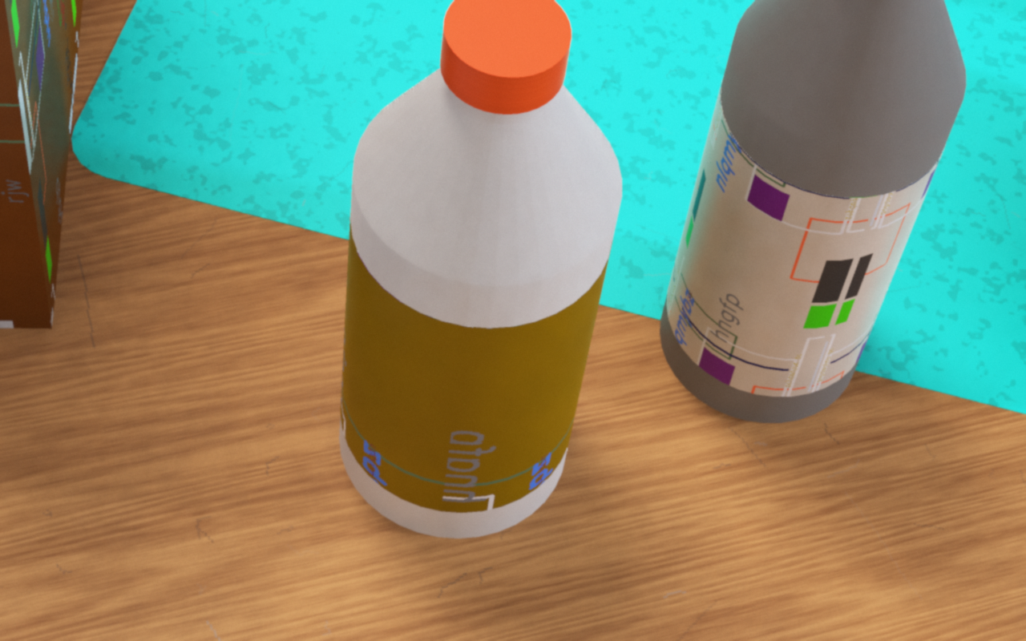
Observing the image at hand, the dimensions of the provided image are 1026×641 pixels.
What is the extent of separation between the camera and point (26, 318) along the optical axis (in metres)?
0.646

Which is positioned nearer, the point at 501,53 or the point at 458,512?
the point at 501,53

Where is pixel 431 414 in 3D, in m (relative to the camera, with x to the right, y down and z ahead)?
(-0.022, 0.025, 0.571)

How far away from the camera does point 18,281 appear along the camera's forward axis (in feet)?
2.068

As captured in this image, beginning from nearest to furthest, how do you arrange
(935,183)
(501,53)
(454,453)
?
(501,53) < (454,453) < (935,183)

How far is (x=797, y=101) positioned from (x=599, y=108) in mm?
181

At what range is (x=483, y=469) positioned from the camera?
592 mm

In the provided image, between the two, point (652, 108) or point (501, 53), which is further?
point (652, 108)

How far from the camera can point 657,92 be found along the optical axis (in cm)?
73.0

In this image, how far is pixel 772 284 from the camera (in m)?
0.600

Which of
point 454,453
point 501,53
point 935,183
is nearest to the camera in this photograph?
point 501,53

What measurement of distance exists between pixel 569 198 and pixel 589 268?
0.076 feet

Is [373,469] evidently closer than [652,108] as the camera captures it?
Yes

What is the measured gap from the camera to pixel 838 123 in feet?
1.794

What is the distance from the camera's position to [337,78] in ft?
2.363

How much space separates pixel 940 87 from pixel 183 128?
26.5cm

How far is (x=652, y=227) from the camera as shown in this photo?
696 millimetres

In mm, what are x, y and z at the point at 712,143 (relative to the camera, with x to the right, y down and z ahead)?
(55, -49, 592)

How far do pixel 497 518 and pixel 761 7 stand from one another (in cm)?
16.6

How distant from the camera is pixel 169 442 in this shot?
0.632 metres

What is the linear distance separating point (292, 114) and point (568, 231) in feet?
0.693

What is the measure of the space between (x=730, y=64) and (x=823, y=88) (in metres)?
0.034

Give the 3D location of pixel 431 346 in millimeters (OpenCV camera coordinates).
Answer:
(-21, 7, 546)
